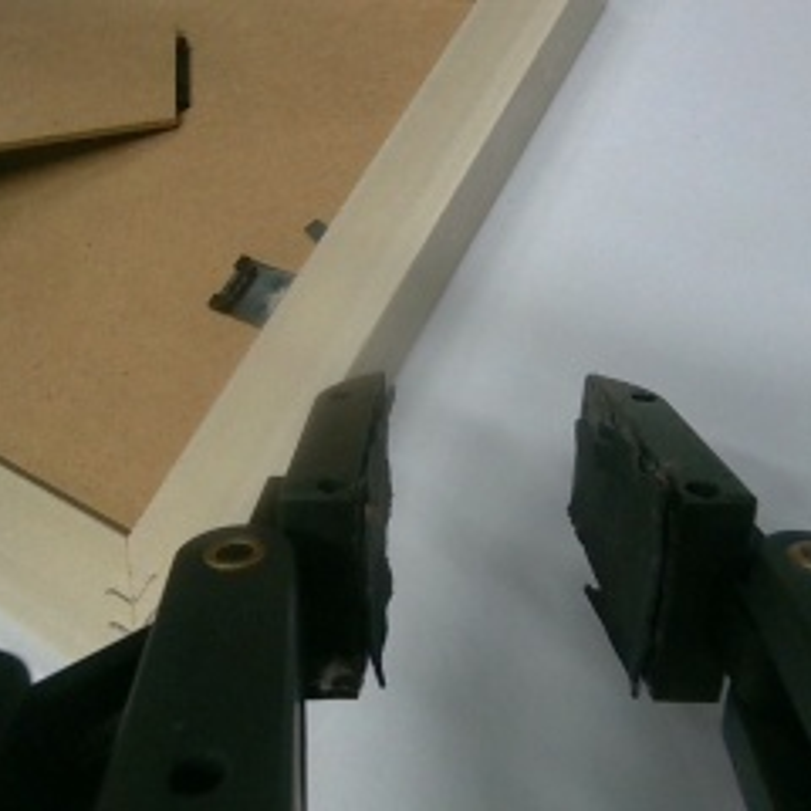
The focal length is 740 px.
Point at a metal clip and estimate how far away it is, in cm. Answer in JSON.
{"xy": [251, 288], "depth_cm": 16.2}
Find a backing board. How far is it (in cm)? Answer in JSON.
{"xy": [35, 319], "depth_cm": 17.3}
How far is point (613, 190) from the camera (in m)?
0.168
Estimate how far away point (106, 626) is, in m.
0.110
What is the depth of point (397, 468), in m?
0.150
